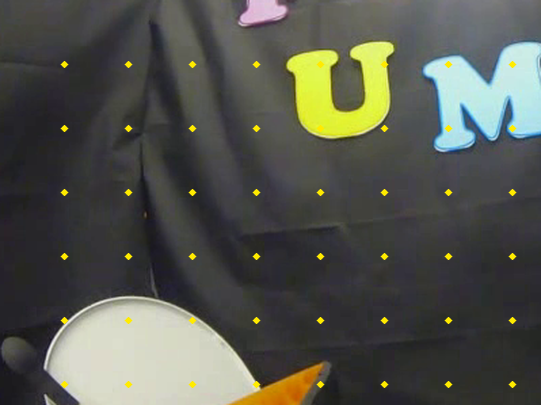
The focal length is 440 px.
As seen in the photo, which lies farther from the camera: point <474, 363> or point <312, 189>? Probably point <312, 189>.
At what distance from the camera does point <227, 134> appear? Around 139.1 cm.
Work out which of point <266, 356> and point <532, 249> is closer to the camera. Point <532, 249> sits closer.
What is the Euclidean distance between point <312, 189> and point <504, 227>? Straight line: 55.7 cm.
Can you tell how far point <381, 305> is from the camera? Roughly 116.4 cm from the viewpoint.
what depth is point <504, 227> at Depth: 105.4 cm.
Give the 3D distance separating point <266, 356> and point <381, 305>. Straight line: 40.1 cm.
